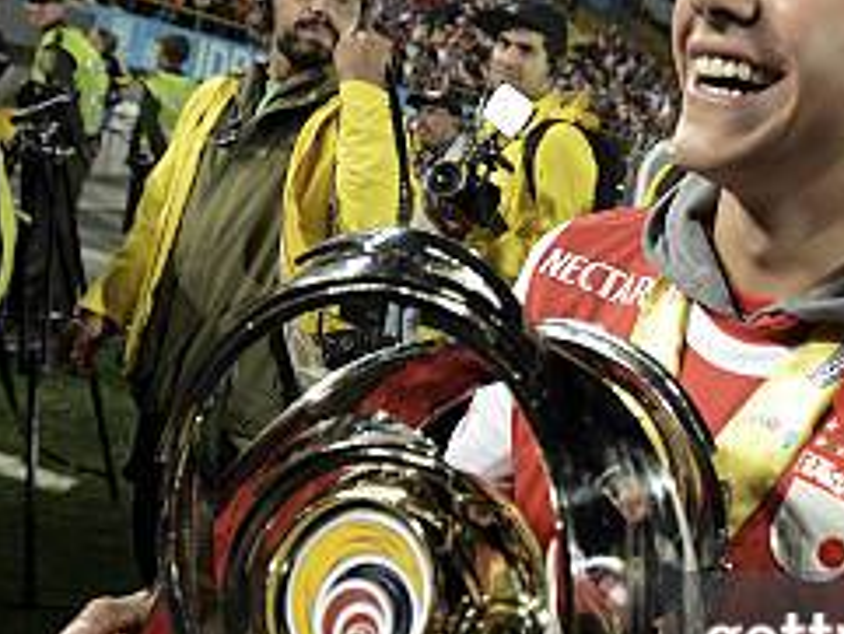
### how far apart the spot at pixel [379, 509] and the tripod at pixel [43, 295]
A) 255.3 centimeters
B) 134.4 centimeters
A

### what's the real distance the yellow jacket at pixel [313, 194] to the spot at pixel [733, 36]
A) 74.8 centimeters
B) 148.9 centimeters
B

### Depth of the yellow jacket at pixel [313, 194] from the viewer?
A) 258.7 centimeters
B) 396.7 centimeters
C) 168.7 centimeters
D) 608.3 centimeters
A

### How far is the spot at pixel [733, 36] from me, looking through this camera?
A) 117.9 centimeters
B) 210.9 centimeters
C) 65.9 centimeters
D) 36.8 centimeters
A

